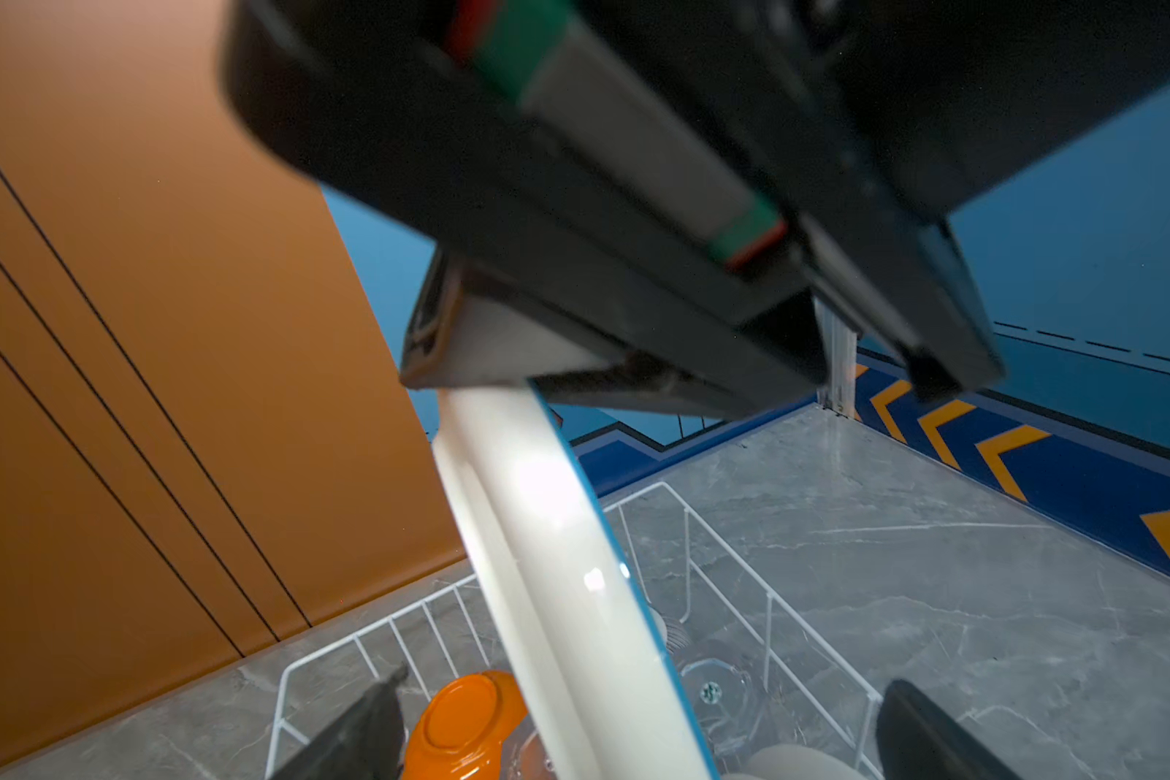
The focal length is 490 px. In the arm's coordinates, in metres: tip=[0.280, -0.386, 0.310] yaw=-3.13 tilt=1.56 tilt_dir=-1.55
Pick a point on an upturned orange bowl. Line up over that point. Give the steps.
Upturned orange bowl: pixel (457, 757)
Going straight down, the gripper lands at: (638, 714)
Offset right in the picture ≈ -0.152 m
Offset up in the picture ≈ 0.136 m, ignoring height (the point only appears below the landing spot because of the viewpoint)
Picture right, in the arm's axes = (cos(yaw), sin(yaw)) = (cos(-3.13), sin(-3.13)) = (-1.000, -0.012)
Picture up, in the arm's axes = (-sin(yaw), cos(yaw)) = (0.012, -1.000)
Move = offset right * picture right + offset up * picture up = -0.152 * (-1.000, -0.012) + 0.136 * (0.012, -1.000) = (0.154, -0.134) m
Target = tip + move = (0.280, -0.386) + (0.154, -0.134) = (0.434, -0.520) m
Length of the move = sqrt(0.154^2 + (-0.134)^2) = 0.204 m
Lined up before the move (within 0.02 m)? 0.204 >= 0.02, so no
